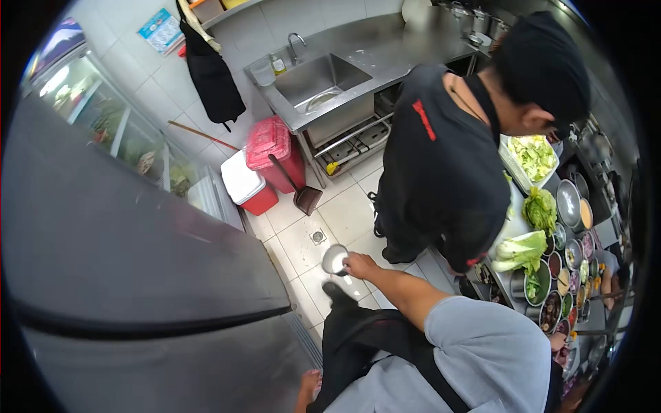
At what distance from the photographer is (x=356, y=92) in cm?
102.5

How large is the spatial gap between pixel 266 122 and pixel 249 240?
2.634ft

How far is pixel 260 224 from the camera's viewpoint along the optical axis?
1.742 metres

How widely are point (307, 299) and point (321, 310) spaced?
0.408ft

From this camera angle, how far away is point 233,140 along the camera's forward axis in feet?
4.843

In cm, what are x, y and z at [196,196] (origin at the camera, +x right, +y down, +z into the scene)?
(-82.0, -10.0, 119.7)

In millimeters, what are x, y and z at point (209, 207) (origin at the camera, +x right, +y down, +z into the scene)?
(-740, -28, 1245)

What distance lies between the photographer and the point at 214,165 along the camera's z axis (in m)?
1.523

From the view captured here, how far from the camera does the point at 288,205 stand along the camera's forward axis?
1747mm

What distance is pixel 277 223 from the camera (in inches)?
67.57

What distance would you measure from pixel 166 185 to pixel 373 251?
1.423 meters

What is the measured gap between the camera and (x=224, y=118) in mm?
1177

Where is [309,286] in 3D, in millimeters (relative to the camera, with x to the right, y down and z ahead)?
(-93, 538, 1462)

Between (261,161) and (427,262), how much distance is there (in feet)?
4.270

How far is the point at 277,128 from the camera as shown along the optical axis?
51.34 inches

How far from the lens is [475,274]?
785 mm

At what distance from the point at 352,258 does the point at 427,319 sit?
0.436 metres

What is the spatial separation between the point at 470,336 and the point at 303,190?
163.8 cm
